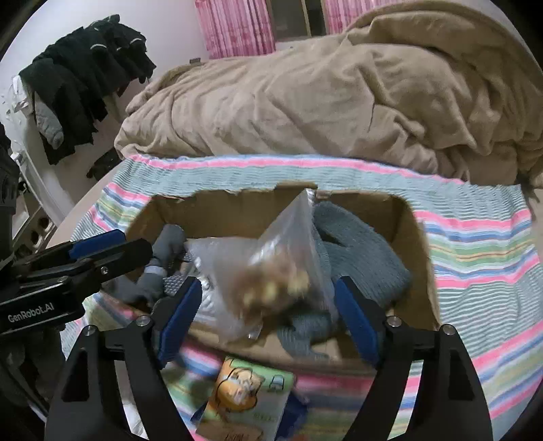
1. point (359, 239) vs point (196, 285), which is further away
A. point (359, 239)
B. point (196, 285)
A
2. Is point (312, 290) less than 50 mm out from the lens?
A. No
B. Yes
A
3. distance point (299, 381) and point (136, 175)
A. 433 mm
B. 998 mm
C. 657 mm
D. 1516 mm
A
4. what is distance of point (299, 381) to the camera
A. 123 mm
B. 67 mm
A
5. Estimate depth: point (363, 335).
A. 71 mm
B. 50 mm
A
6. Order point (258, 175) and point (136, 175) by distance to the camera: which is closest?
A. point (258, 175)
B. point (136, 175)
A
7. distance from point (359, 239) to point (196, 285)?
A. 34 mm
B. 109 mm
C. 60 mm
D. 19 mm
B
